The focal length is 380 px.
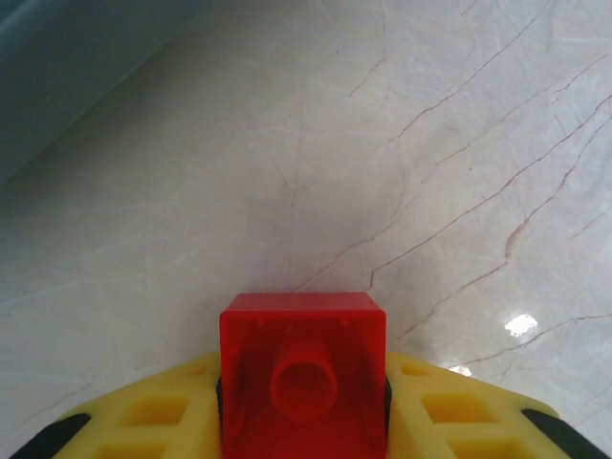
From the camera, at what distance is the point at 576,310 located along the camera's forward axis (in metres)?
0.09

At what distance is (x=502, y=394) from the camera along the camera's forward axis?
66 mm

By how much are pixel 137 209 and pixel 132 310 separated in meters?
0.03

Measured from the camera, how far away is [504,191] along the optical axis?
3.66 inches

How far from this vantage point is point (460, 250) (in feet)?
0.31

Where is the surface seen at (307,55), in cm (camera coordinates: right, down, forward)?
(0.2, -4.3, 9.2)

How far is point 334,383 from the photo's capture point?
0.07 metres

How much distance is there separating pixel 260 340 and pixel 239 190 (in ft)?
0.12

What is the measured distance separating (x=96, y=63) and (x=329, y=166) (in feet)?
0.17

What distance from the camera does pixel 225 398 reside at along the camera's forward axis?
70 millimetres

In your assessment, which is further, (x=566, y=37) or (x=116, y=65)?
(x=566, y=37)

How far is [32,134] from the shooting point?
6.6 centimetres

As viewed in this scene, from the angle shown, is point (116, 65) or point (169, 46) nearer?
point (116, 65)

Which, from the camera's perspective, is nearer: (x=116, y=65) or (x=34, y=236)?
(x=116, y=65)

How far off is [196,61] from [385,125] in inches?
1.94

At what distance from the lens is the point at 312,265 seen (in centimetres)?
9.4

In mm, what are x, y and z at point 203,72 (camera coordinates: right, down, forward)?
(-24, -39, 92)

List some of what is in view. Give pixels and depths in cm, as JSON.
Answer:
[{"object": "small red lego", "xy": [302, 373], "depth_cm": 7.5}]
